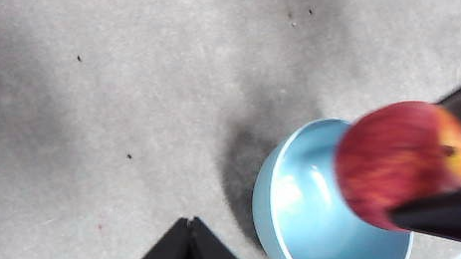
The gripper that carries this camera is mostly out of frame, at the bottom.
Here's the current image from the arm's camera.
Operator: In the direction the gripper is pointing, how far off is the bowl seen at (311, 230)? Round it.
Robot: 0.19 meters
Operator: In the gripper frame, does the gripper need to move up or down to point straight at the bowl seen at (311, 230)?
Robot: Down
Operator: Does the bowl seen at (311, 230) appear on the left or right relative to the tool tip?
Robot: Right
